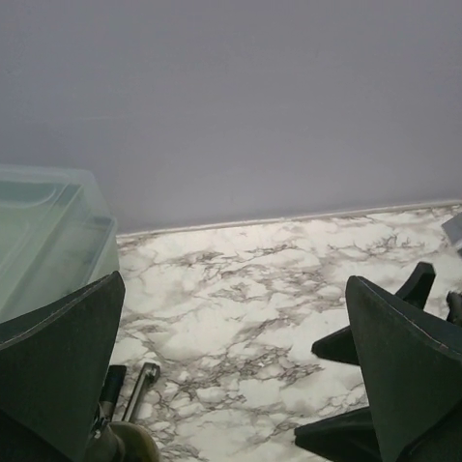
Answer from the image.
How far laterally do the gripper fingers have to travel to be aligned with the translucent plastic box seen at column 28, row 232? [cm] Round it.
25 cm left.

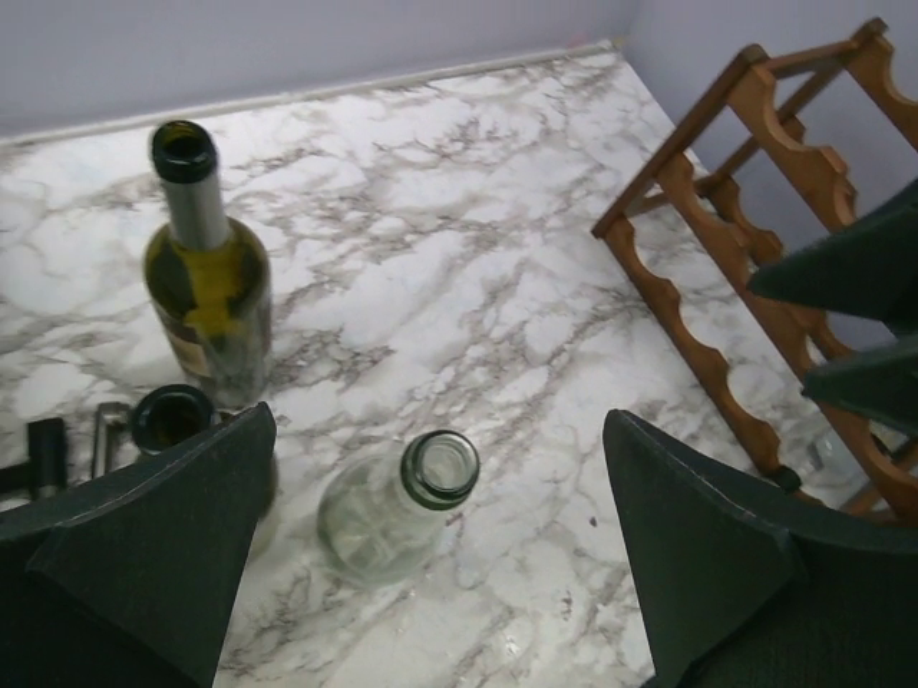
How far laterally do the gripper fingers have to travel to be aligned with the dark green wine bottle? [cm] Round it.
14 cm left.

